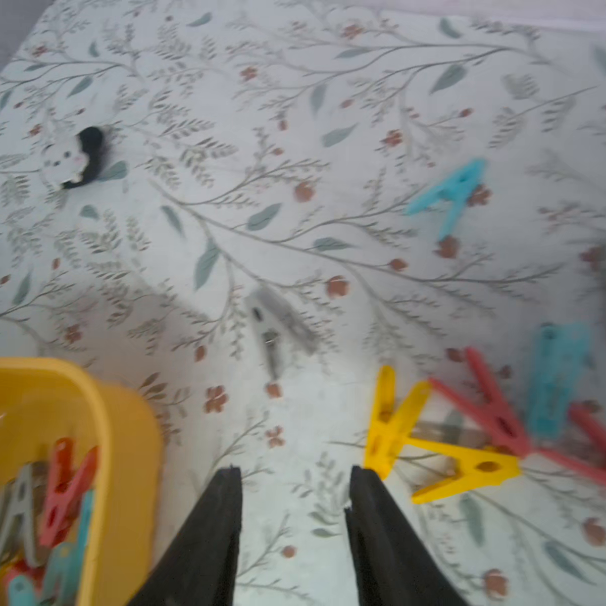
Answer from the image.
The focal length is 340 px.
camera-frame move from the yellow clothespin at <485, 468> to the panda toy at <73, 154>: 28.0 cm to the left, 19.2 cm up and 10.7 cm forward
Toward the teal clothespin at <558, 350>, the yellow clothespin at <485, 468> must move in the image in this vertical direction: up.
Since the teal clothespin at <558, 350> won't move, the panda toy must go to the right in the image to meet it.
The grey clothespin at <275, 320> is the target; the vertical direction the panda toy needs to travel in the image is down.
The grey clothespin at <275, 320>, when compared with the yellow clothespin at <485, 468> in the photo, sits on the left.
the teal clothespin at <558, 350> is the destination; in depth from the camera, the panda toy goes closer
